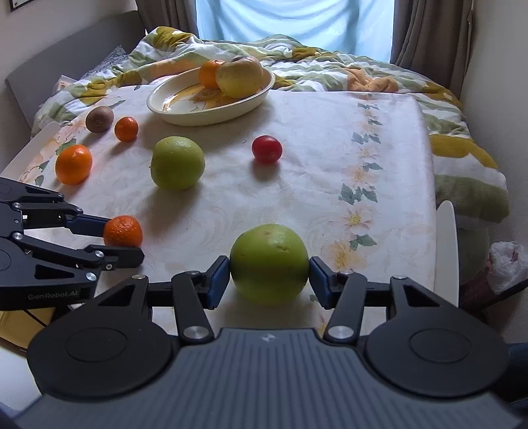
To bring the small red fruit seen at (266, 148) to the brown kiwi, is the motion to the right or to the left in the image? left
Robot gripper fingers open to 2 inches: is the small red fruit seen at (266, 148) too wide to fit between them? nope
